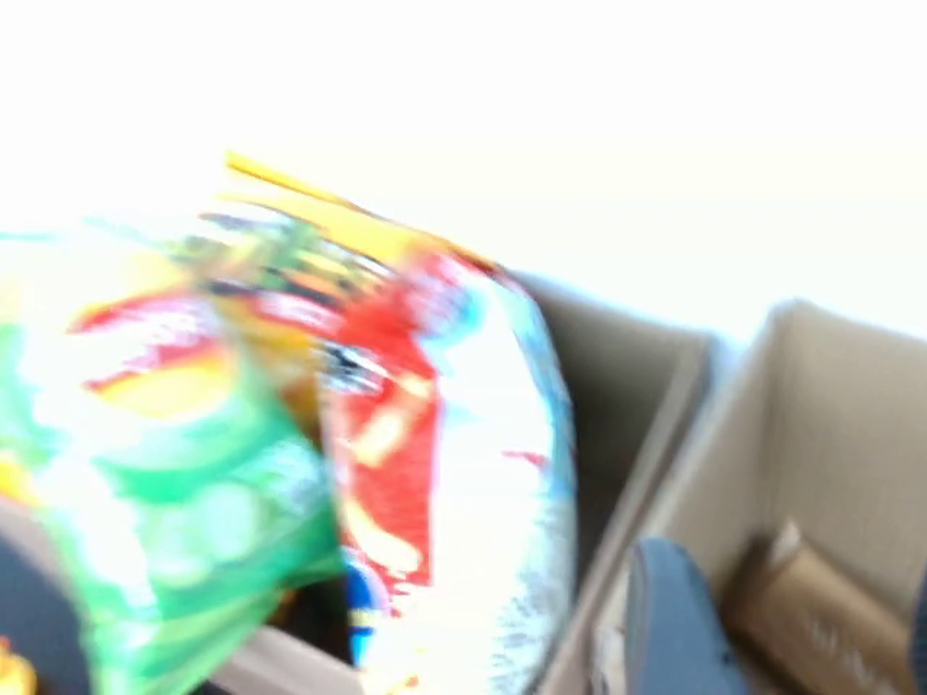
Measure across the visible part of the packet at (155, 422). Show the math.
True size ≈ 19.1 cm
Edge pixels: (87, 223), (234, 649)
Size in the image = √((234 − 87)² + (649 − 223)²) = 451 px
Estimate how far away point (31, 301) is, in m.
0.35
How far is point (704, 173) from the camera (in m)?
0.40
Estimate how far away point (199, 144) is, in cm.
50.5
